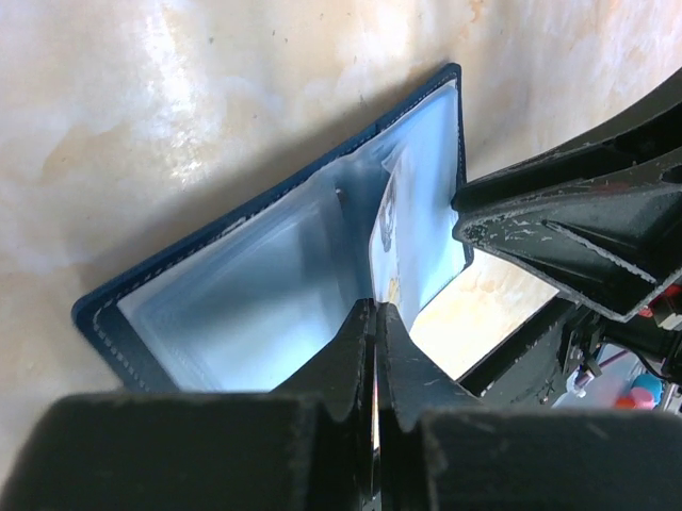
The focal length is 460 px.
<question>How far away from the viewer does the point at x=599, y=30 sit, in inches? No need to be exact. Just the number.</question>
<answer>10</answer>
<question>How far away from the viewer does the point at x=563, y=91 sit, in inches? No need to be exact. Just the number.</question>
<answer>10</answer>
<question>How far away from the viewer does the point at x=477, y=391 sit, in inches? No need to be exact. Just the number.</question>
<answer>12</answer>
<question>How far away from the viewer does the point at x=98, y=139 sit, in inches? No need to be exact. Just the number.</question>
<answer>4</answer>
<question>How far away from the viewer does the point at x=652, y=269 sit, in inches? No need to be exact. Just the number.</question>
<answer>7</answer>
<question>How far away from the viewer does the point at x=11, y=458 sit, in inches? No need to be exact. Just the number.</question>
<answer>5</answer>
